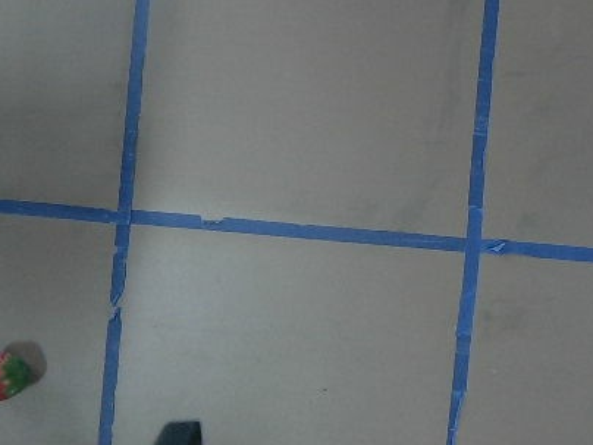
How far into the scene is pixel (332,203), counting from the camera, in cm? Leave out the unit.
47.2
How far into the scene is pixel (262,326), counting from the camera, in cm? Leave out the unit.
48.3
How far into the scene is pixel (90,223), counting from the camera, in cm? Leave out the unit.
49.3
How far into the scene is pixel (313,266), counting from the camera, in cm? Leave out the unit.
47.6
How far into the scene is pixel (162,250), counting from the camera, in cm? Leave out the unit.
48.8
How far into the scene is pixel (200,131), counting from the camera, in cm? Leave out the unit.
48.0
